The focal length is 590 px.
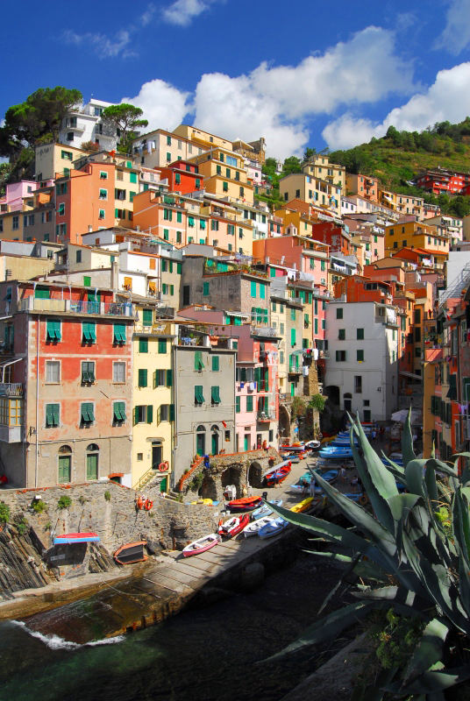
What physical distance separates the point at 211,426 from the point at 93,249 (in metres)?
18.2

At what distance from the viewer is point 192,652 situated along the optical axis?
24.8m

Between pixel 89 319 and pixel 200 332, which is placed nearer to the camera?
pixel 89 319

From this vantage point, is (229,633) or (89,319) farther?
(89,319)

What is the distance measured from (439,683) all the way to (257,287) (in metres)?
44.0

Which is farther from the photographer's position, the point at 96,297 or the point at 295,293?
the point at 295,293

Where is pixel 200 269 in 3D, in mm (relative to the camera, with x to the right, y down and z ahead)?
(-3139, -7350, 53625)

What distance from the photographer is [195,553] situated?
33.2 metres

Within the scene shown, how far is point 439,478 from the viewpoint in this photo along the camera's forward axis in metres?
24.0

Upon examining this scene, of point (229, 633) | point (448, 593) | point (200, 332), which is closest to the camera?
point (448, 593)

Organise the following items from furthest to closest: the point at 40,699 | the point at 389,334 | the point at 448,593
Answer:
1. the point at 389,334
2. the point at 40,699
3. the point at 448,593

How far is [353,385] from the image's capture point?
5909cm

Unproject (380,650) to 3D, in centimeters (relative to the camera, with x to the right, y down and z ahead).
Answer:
(279, 575, 1132)

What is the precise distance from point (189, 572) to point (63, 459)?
31.3 feet

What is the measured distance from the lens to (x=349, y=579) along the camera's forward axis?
27.5 m

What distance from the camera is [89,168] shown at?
6306 centimetres

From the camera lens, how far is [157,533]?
114 ft

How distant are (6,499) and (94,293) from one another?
13.7m

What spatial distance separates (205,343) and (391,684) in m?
32.1

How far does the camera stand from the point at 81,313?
3462cm

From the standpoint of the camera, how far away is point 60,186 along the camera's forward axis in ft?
203

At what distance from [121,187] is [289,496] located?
39.9 m

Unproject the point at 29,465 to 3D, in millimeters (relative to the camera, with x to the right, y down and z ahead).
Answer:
(-11283, 6327, 32469)
